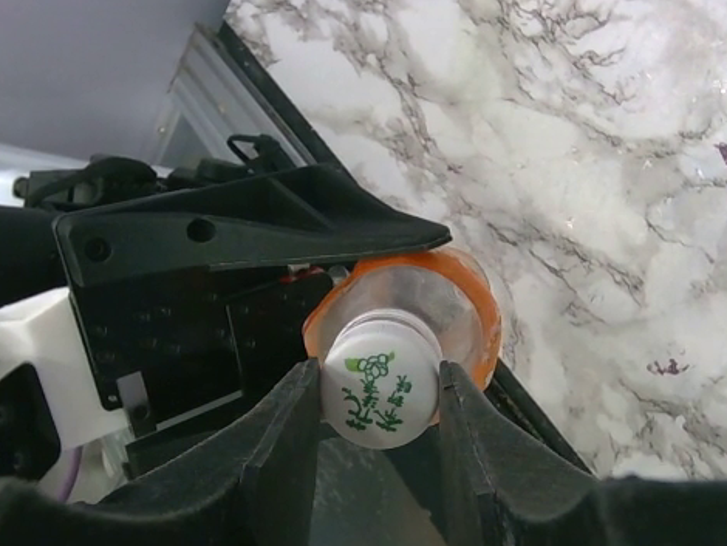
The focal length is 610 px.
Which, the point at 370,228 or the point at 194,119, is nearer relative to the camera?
the point at 370,228

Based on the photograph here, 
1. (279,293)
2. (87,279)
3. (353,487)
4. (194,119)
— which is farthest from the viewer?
(194,119)

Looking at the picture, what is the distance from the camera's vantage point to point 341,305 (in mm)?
189

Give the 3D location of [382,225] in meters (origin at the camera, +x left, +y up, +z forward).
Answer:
(-0.007, 0.016, 0.206)

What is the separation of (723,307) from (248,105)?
511mm

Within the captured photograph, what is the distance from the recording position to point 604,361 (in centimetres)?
40.2

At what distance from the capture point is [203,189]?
223 millimetres

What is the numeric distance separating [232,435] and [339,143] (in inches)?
19.81

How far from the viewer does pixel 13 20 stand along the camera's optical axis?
63.2cm

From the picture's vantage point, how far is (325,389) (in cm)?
13.8

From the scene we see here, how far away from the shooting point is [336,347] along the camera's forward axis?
139 mm

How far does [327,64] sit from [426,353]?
505 mm

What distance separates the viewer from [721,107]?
351 mm

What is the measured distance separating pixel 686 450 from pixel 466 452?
34.8 centimetres

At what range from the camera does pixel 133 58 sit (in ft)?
2.383

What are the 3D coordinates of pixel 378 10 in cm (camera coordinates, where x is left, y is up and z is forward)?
(-1.4, 23.1, 54.1)

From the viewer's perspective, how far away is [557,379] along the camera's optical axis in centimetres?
42.6

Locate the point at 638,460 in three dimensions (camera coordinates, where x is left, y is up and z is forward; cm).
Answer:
(-18.3, -12.5, 38.6)

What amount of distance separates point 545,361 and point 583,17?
0.242 metres

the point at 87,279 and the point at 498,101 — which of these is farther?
the point at 498,101

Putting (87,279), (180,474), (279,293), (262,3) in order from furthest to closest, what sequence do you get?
1. (262,3)
2. (279,293)
3. (87,279)
4. (180,474)

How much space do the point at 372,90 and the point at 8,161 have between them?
291 millimetres

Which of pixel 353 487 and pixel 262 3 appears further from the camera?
pixel 262 3
